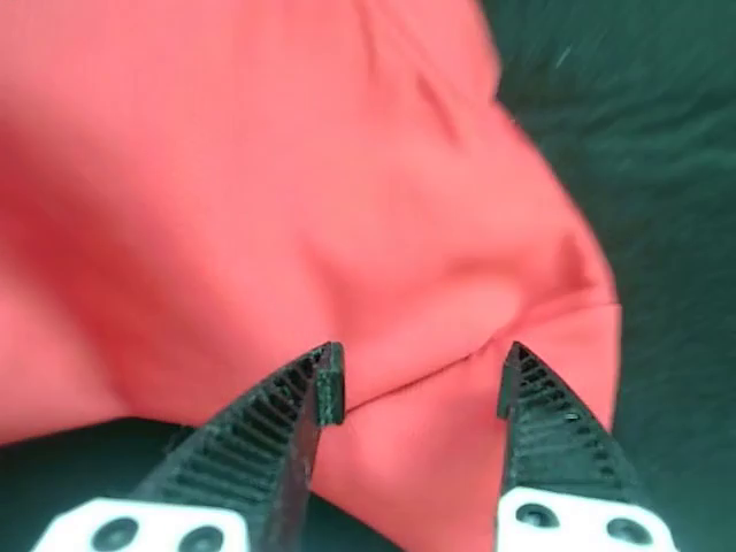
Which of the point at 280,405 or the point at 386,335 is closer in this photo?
the point at 280,405

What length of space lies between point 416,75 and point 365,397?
93 mm

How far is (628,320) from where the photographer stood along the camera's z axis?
160mm

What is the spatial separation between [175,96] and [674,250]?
15.6cm

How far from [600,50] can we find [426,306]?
98mm

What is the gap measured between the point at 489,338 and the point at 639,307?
0.050m

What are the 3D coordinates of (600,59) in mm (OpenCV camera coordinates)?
(74, -65, 164)

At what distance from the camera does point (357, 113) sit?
0.503ft

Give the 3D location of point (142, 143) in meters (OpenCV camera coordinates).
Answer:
(-0.061, -0.035, 0.144)

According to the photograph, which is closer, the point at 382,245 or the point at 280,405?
the point at 280,405

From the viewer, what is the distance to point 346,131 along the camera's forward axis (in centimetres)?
15.3

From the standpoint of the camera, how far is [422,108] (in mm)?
152

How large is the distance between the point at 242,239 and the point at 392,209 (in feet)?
0.143

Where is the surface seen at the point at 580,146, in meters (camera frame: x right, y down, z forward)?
(0.067, -0.038, 0.162)

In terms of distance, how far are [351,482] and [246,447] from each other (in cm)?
6.3

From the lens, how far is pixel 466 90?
152 millimetres

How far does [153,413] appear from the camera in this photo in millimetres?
149

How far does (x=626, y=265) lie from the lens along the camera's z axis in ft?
0.527

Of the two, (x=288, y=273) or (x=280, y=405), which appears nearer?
(x=280, y=405)

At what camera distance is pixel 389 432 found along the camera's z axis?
149 millimetres

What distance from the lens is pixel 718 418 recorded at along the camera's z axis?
6.31 inches
